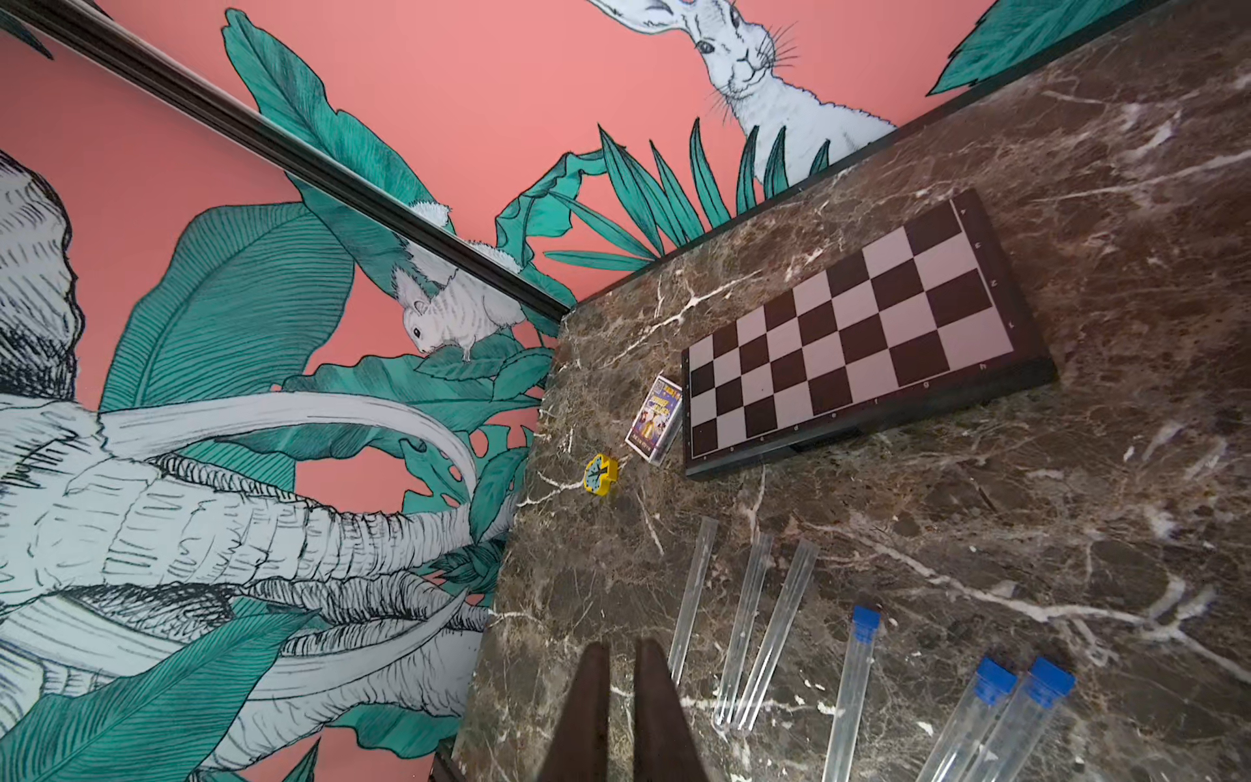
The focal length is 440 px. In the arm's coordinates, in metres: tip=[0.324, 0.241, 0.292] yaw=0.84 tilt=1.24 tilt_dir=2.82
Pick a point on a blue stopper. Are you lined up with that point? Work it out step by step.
Blue stopper: at (1053, 682)
Where the gripper would land if lowered straight down: (994, 693)
Offset right in the picture: about 0.028 m
Offset up in the picture: about 0.003 m
Picture right, in the arm's axes = (cos(yaw), sin(yaw)) = (cos(0.84), sin(0.84)) = (0.667, 0.745)
Picture up, in the arm's axes = (-sin(yaw), cos(yaw)) = (-0.745, 0.667)
Move = offset right * picture right + offset up * picture up = 0.028 * (0.667, 0.745) + 0.003 * (-0.745, 0.667) = (0.016, 0.023) m
Target = tip + move = (0.324, 0.241) + (0.016, 0.023) = (0.340, 0.264) m
Distance to move = sqrt(0.016^2 + 0.023^2) = 0.028 m
Lined up (within 0.02 m)? 0.028 >= 0.02, so no
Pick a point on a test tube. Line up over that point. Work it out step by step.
Test tube: at (866, 620)
Where the gripper would land if lowered straight down: (994, 693)
Offset right in the picture: about -0.056 m
Offset up in the picture: about 0.040 m
Picture right, in the arm's axes = (cos(yaw), sin(yaw)) = (cos(0.84), sin(0.84)) = (0.667, 0.745)
Picture up, in the arm's axes = (-sin(yaw), cos(yaw)) = (-0.745, 0.667)
Move = offset right * picture right + offset up * picture up = -0.056 * (0.667, 0.745) + 0.040 * (-0.745, 0.667) = (-0.067, -0.015) m
Target = tip + move = (0.324, 0.241) + (-0.067, -0.015) = (0.257, 0.226) m
Distance to move = sqrt((-0.067)^2 + (-0.015)^2) = 0.069 m
Already lined up (within 0.02 m)? 0.069 >= 0.02, so no
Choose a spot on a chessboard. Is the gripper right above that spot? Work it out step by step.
Chessboard: at (901, 337)
Where the gripper would land if lowered straight down: (994, 693)
Offset right in the picture: about 0.030 m, ignoring height (the point only appears left of the landing spot because of the viewpoint)
Offset up in the picture: about 0.207 m
Picture right, in the arm's axes = (cos(yaw), sin(yaw)) = (cos(0.84), sin(0.84)) = (0.667, 0.745)
Picture up, in the arm's axes = (-sin(yaw), cos(yaw)) = (-0.745, 0.667)
Move = offset right * picture right + offset up * picture up = 0.030 * (0.667, 0.745) + 0.207 * (-0.745, 0.667) = (-0.134, 0.160) m
Target = tip + move = (0.324, 0.241) + (-0.134, 0.160) = (0.190, 0.401) m
Distance to move = sqrt((-0.134)^2 + 0.160^2) = 0.209 m
Lined up (within 0.02 m)? 0.209 >= 0.02, so no
